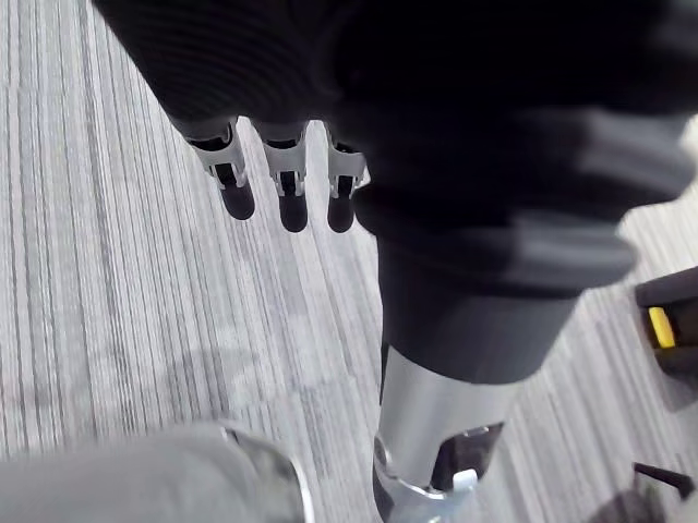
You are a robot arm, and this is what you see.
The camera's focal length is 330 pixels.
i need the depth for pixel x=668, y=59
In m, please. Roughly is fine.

0.04

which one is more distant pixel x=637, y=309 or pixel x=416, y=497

pixel x=637, y=309

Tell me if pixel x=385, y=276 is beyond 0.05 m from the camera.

yes

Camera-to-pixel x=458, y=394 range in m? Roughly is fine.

0.07

